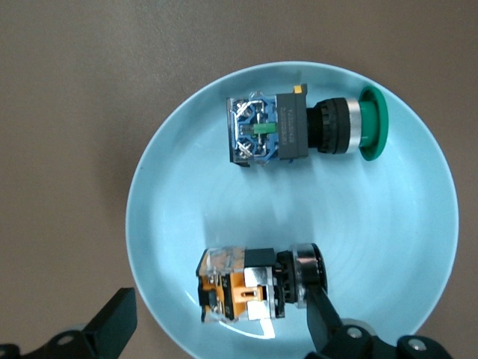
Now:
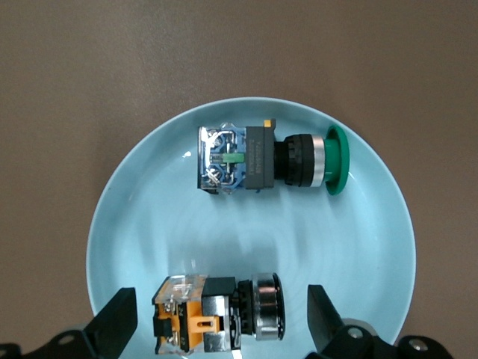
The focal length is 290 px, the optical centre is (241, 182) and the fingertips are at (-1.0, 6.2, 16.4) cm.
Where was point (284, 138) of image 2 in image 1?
[315, 104]
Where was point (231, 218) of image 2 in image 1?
[265, 189]
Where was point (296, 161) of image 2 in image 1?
[331, 128]
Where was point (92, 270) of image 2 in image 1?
[133, 246]
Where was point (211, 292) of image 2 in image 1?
[253, 263]
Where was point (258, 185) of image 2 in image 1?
[292, 155]
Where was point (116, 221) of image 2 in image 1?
[151, 199]
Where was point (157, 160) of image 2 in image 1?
[185, 136]
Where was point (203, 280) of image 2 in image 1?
[242, 252]
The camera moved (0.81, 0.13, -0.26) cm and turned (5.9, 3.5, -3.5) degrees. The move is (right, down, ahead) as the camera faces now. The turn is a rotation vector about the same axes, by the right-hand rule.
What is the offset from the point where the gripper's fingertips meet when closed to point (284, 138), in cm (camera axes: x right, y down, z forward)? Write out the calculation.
In image 1: (315, 104)
Lens distortion: small
Without the rotation = (315, 104) rotated by (-5.9, -3.5, 3.5) degrees = (299, 140)
Disparity in x = 299 - 284 = 15 px
Pixels from centre = 299 - 241 = 58 px
Depth = (focal length * move right - pixels from centre * move ahead) / disparity = (290 * 0.81 - 58 * (-0.26)) / 15 = (234.9 - (-15.08)) / 15 = 249.98 / 15 = 16.7 cm
Right of the camera = (x - centre x) * depth / focal length = (284 - 241) * 16.7 / 290 = 2.5 cm
Down from the camera = (y - centre y) * depth / focal length = (138 - 182) * 16.7 / 290 = -2.5 cm
Offset = (right, down, depth) - fingertips = (2.5, -2.5, 16.7) - (-1.0, 6.2, 16.4) = (3.5, -8.7, 0.3) cm
Between the fingers? no
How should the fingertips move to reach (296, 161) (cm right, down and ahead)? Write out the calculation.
In image 1: (331, 128)
Lens distortion: small
Without the rotation = (331, 128) rotated by (-5.9, -3.5, 3.5) degrees = (313, 164)
Disparity in x = 313 - 296 = 17 px
Pixels from centre = 313 - 241 = 72 px
Depth = (focal length * move right - pixels from centre * move ahead) / disparity = (290 * 0.81 - 72 * (-0.26)) / 17 = (234.9 - (-18.72)) / 17 = 253.62 / 17 = 14.9 cm
Right of the camera = (x - centre x) * depth / focal length = (296 - 241) * 14.9 / 290 = 2.8 cm
Down from the camera = (y - centre y) * depth / focal length = (161 - 182) * 14.9 / 290 = -1.1 cm
Offset = (right, down, depth) - fingertips = (2.8, -1.1, 14.9) - (-1.0, 6.2, 16.4) = (3.8, -7.3, -1.5) cm
Between the fingers? no
